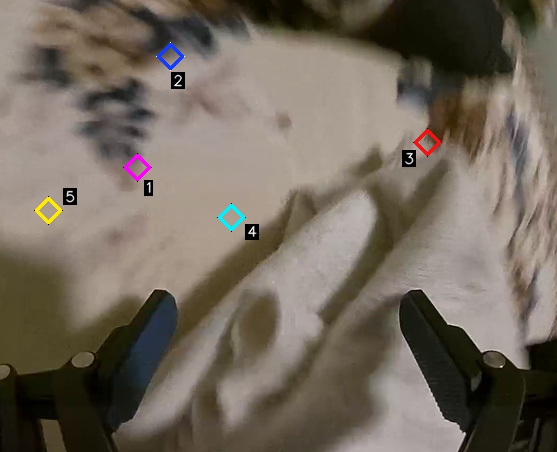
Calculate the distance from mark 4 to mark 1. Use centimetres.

5.5

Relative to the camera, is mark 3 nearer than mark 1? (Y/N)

N.

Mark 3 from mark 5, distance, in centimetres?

26.3

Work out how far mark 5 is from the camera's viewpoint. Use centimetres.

12.9

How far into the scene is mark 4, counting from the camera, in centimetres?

16.7

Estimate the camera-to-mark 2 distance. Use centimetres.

15.9

